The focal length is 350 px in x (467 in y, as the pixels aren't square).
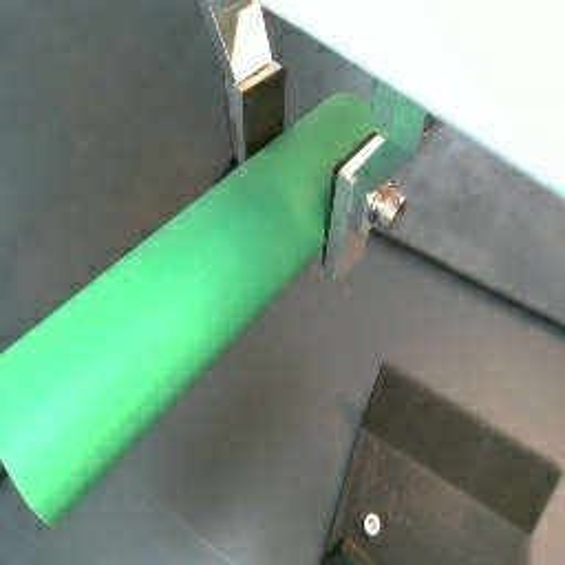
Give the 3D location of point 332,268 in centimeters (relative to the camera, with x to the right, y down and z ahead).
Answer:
(2.4, -0.5, 14.7)

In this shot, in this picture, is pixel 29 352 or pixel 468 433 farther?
pixel 468 433

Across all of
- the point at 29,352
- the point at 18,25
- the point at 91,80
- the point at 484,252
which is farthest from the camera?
the point at 484,252

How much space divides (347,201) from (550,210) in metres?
0.280

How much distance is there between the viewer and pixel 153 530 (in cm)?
22.6

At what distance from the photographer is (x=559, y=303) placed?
0.987 feet

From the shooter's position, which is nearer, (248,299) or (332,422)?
(248,299)

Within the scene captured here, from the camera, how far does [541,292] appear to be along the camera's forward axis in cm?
30.4

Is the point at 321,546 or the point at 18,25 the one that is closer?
the point at 321,546

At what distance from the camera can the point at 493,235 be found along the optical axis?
31.3cm

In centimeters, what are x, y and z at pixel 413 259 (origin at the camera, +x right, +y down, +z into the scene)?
(13.6, -1.9, 34.0)

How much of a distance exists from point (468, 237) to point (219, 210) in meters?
0.276

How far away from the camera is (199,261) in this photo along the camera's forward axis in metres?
0.118

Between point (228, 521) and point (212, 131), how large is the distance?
0.282 metres

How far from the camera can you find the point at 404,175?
0.333 metres

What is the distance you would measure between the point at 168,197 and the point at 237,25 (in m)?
0.217

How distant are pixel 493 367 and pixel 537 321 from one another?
6.5 centimetres

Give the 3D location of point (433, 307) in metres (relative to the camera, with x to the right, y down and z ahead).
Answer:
(0.144, 0.016, 0.315)

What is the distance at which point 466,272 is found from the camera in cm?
32.1

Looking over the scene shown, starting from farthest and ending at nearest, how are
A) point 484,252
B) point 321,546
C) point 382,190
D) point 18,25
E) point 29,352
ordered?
point 484,252 > point 18,25 > point 321,546 > point 382,190 > point 29,352

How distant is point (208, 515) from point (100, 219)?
0.195 meters

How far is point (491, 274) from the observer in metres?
0.315

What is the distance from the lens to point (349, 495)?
0.234 meters
